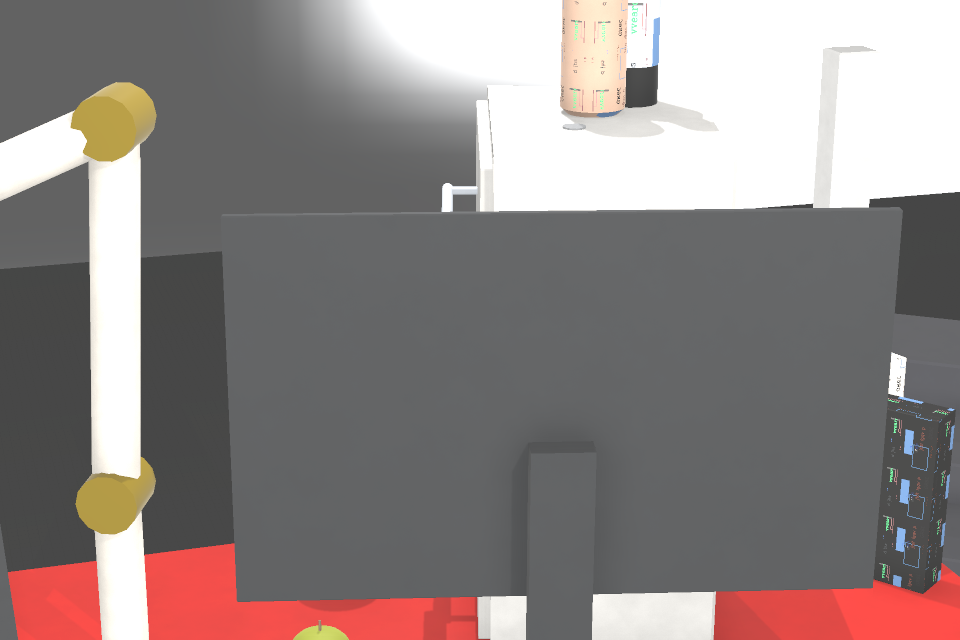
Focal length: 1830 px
Determine the distance from pixel (668, 579) to the box at (913, 493). Report lengths in centimetres. -> 40 cm.
Is the gap between the camera and pixel (662, 101) smaller than 120 cm? Return a boolean. -> False
What's the 3D distance pixel (829, 366) to pixel (103, 425), in centimetres? -> 63 cm.
Which one is more distant from the lens: pixel (103, 425) or the box at (913, 493)? -> The box at (913, 493).
How distant is pixel (954, 495) from pixel (184, 505), in centimetres? -> 195 cm.
How far does the camera sit from pixel (829, 366), in centimetres? -> 154 cm.
Is pixel (184, 505) nearer the camera than pixel (387, 343), or is it the reverse? -> Pixel (387, 343).
